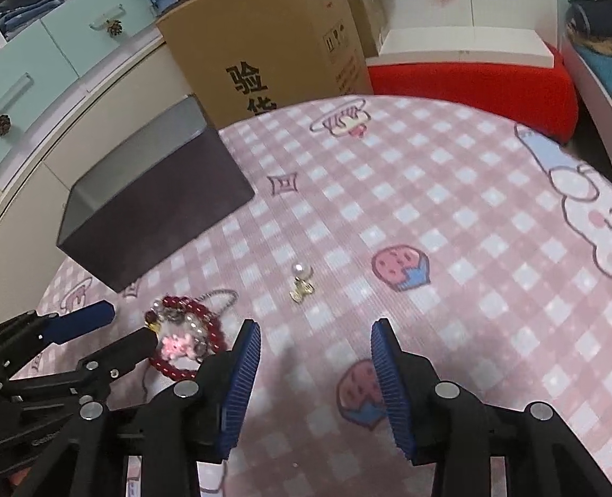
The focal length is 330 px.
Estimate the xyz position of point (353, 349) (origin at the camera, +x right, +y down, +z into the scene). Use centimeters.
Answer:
(2.2, 4.8, 15.0)

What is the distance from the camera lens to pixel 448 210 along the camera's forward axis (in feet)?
0.570

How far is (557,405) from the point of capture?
0.318ft

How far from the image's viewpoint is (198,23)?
0.676 metres

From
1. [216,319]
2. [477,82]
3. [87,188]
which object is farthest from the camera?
[477,82]

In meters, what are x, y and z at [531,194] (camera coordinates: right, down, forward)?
(0.133, -0.032, 0.158)

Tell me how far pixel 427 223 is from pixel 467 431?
0.132 meters

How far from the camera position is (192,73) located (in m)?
0.844

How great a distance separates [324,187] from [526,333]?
0.154 metres

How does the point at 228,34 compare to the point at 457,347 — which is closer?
the point at 457,347

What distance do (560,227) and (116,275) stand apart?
0.988ft

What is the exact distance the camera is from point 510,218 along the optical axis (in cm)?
15.6

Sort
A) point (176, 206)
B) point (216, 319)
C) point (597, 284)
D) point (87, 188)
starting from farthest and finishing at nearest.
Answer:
point (87, 188), point (176, 206), point (216, 319), point (597, 284)

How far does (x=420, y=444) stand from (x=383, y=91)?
1198mm

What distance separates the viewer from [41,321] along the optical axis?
0.556 ft

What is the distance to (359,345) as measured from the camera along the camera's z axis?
5.87 inches

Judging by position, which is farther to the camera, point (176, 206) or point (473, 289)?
point (176, 206)

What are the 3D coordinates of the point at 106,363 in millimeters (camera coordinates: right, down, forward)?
(-106, 61, 143)

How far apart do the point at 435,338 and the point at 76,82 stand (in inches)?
39.46

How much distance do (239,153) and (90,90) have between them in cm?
78.3

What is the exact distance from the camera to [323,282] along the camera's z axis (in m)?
0.177

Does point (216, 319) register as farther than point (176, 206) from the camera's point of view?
No

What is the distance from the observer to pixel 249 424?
144 millimetres
